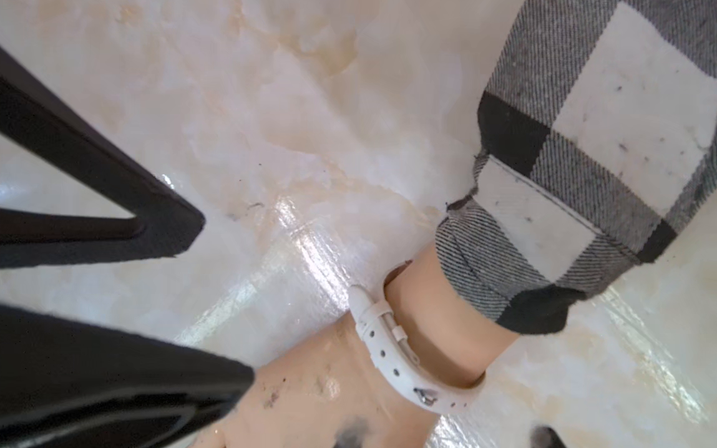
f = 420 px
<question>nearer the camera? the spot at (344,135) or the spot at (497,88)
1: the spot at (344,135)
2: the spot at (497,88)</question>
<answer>2: the spot at (497,88)</answer>
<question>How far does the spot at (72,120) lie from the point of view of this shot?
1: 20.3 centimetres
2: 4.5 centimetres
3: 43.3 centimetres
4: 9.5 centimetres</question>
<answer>4: 9.5 centimetres</answer>
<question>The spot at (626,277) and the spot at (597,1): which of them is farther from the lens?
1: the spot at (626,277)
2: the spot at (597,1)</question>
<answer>1: the spot at (626,277)</answer>
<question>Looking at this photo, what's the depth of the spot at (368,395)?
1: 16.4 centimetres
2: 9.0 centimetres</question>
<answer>1: 16.4 centimetres</answer>
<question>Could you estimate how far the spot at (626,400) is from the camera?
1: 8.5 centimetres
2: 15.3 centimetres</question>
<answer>2: 15.3 centimetres</answer>
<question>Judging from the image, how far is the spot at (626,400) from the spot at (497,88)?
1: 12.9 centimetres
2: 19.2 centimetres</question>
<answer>1: 12.9 centimetres</answer>
